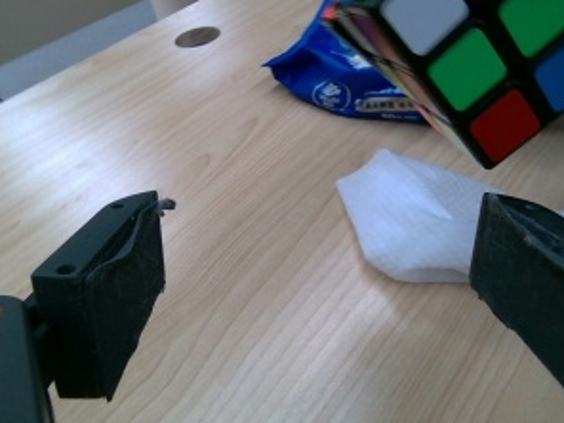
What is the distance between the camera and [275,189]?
0.833 ft

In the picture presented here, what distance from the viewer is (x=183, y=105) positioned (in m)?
0.338

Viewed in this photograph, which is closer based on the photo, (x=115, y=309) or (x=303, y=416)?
(x=115, y=309)

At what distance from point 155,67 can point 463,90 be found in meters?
0.348

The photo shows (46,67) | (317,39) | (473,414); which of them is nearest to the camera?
(473,414)

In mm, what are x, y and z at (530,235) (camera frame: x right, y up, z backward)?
(47, -5, -79)

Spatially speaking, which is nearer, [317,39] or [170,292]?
[170,292]

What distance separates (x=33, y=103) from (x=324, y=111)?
277mm

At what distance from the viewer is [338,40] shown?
341 millimetres

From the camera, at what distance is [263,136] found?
29.3cm

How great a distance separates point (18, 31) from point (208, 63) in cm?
126.8

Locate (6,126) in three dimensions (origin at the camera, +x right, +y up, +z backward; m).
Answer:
(-0.243, 0.075, -0.356)

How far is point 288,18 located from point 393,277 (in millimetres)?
338

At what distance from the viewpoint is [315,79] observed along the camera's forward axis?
298mm

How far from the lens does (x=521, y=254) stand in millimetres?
81

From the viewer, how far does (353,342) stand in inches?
7.10

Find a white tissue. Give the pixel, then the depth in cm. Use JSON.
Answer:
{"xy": [427, 214], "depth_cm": 19.4}

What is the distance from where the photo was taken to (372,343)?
0.178 metres
